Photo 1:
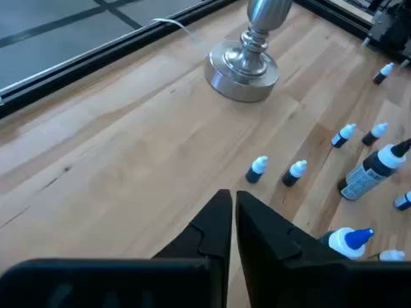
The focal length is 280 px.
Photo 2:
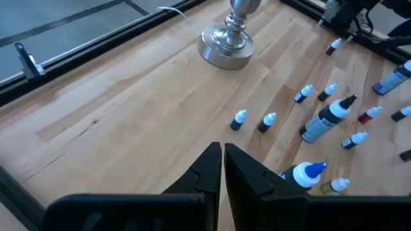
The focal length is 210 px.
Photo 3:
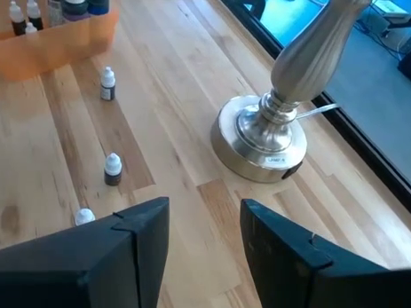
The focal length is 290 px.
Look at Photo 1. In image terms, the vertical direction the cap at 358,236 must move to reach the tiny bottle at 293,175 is up.
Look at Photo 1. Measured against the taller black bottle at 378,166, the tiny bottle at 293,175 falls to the left in the image.
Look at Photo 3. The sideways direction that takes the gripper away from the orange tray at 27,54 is right.
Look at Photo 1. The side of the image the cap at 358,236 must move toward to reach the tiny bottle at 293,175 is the left.
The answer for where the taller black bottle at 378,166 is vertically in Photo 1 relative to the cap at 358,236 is up.
